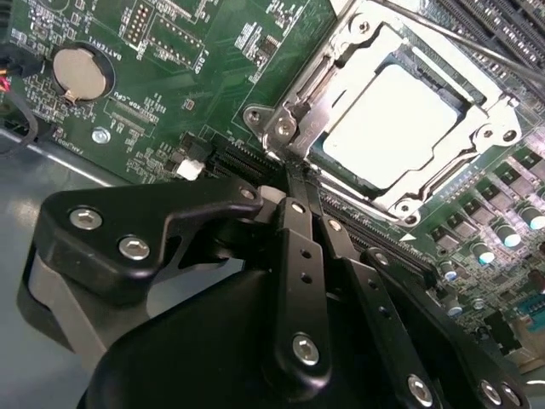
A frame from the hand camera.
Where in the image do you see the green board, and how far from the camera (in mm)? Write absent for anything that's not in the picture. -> (204, 59), 131 millimetres
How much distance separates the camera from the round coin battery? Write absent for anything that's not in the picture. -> It's roughly 129 millimetres from the lens.
